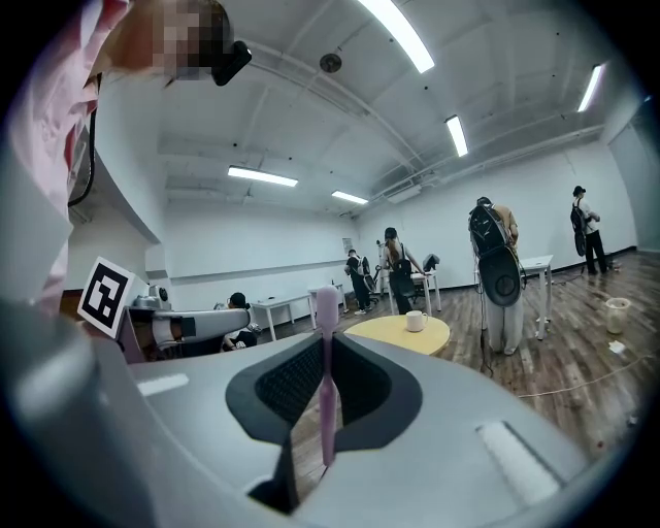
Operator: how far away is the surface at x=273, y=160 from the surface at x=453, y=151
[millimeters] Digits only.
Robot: 4087
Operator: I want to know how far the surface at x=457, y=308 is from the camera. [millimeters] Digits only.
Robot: 2228
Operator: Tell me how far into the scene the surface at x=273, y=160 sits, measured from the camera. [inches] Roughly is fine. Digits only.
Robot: 99
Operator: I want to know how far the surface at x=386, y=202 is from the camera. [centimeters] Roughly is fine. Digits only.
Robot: 459
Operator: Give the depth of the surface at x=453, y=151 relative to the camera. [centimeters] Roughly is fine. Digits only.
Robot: 272
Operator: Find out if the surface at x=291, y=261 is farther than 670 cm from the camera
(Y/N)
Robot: N
